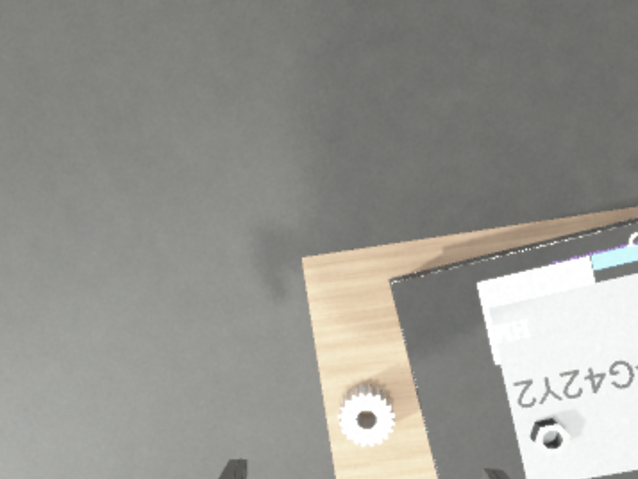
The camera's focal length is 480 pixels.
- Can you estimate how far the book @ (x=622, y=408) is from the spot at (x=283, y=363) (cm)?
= 15.2
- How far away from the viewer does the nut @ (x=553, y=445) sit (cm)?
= 20.3
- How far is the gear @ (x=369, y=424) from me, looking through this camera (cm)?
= 22.5
